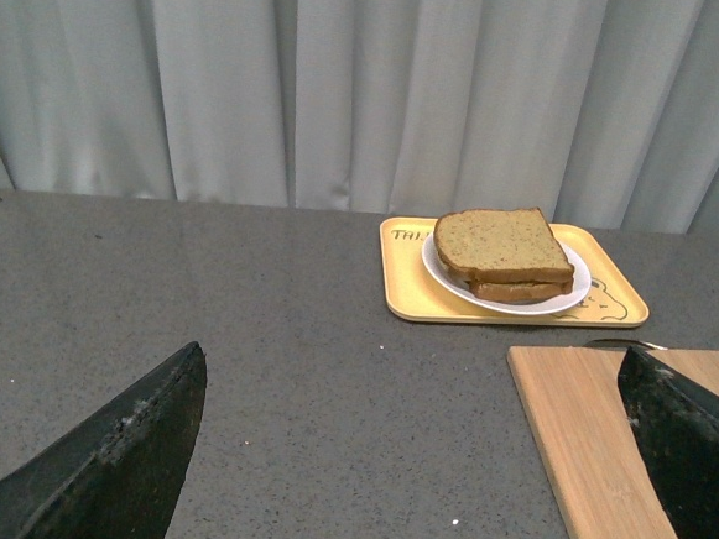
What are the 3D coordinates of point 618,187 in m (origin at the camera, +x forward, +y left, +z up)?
(0.730, -0.386, 0.123)

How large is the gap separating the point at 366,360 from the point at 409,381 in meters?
0.048

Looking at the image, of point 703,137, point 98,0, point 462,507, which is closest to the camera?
point 462,507

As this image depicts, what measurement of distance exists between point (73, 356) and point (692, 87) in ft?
2.718

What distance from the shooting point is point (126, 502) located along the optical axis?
2.83 inches

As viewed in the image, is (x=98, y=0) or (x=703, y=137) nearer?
(x=98, y=0)

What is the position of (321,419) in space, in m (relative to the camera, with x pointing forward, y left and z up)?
(0.422, 0.033, -0.128)

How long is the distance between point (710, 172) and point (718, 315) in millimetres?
251

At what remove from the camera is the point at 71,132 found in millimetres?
723

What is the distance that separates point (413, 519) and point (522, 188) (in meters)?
0.533

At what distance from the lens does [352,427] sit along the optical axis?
16.40 inches

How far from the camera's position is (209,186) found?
0.752 metres

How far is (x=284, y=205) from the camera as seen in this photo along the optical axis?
0.765m

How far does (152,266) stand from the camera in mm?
612

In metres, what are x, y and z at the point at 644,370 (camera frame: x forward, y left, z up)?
(0.090, -0.053, -0.019)

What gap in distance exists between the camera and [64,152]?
0.740m

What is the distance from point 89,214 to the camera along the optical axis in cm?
71.5

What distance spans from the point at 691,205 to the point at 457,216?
1.370 ft

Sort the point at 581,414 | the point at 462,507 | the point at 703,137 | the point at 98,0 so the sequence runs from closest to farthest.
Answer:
the point at 462,507 < the point at 581,414 < the point at 98,0 < the point at 703,137

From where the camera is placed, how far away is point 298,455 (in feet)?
1.282

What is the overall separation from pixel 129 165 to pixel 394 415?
56.6 cm

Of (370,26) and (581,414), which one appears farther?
(370,26)

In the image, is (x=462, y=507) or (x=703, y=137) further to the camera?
(x=703, y=137)
